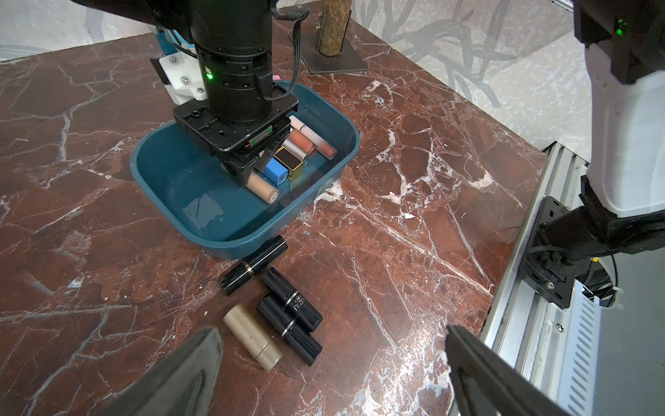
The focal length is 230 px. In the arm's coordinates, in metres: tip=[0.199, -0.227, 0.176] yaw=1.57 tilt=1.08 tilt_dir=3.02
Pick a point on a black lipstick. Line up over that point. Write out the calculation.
Black lipstick: pixel (254, 265)
Where the gripper would land: (294, 360)
Offset right in the image ≈ -0.053 m
Offset up in the image ≈ 0.081 m
Image right, in the arm's axes = (cos(yaw), sin(yaw)) = (cos(1.57), sin(1.57)) = (0.001, 1.000)
Image up, in the arm's axes = (-sin(yaw), cos(yaw)) = (-1.000, 0.001)
Move = offset right · image right + offset up · image up = -0.053 · (0.001, 1.000) + 0.081 · (-1.000, 0.001) = (-0.081, -0.053) m
Target = tip + move = (0.199, -0.227) + (-0.081, -0.053) = (0.118, -0.280) m
Distance to move = √((-0.081)² + (-0.053)²) = 0.097 m
Lined up before the move (within 0.02 m)? 0.097 ≥ 0.02, so no
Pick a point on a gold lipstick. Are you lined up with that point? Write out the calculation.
Gold lipstick: pixel (252, 336)
Where the gripper would land: (294, 360)
Offset right in the image ≈ -0.043 m
Offset up in the image ≈ 0.017 m
Image right, in the arm's axes = (cos(yaw), sin(yaw)) = (cos(1.57), sin(1.57)) = (0.001, 1.000)
Image up, in the arm's axes = (-sin(yaw), cos(yaw)) = (-1.000, 0.001)
Move = offset right · image right + offset up · image up = -0.043 · (0.001, 1.000) + 0.017 · (-1.000, 0.001) = (-0.017, -0.043) m
Target = tip + move = (0.199, -0.227) + (-0.017, -0.043) = (0.182, -0.270) m
Distance to move = √((-0.017)² + (-0.043)²) = 0.046 m
Lined up (within 0.02 m)? 0.046 ≥ 0.02, so no
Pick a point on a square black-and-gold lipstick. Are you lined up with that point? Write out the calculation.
Square black-and-gold lipstick: pixel (290, 163)
Where the gripper would land: (294, 360)
Offset right in the image ≈ -0.027 m
Offset up in the image ≈ 0.217 m
Image right, in the arm's axes = (cos(yaw), sin(yaw)) = (cos(1.57), sin(1.57)) = (0.001, 1.000)
Image up, in the arm's axes = (-sin(yaw), cos(yaw)) = (-1.000, 0.001)
Move = offset right · image right + offset up · image up = -0.027 · (0.001, 1.000) + 0.217 · (-1.000, 0.001) = (-0.217, -0.027) m
Target = tip + move = (0.199, -0.227) + (-0.217, -0.027) = (-0.018, -0.254) m
Distance to move = √((-0.217)² + (-0.027)²) = 0.219 m
Lined up (within 0.02 m)? 0.219 ≥ 0.02, so no
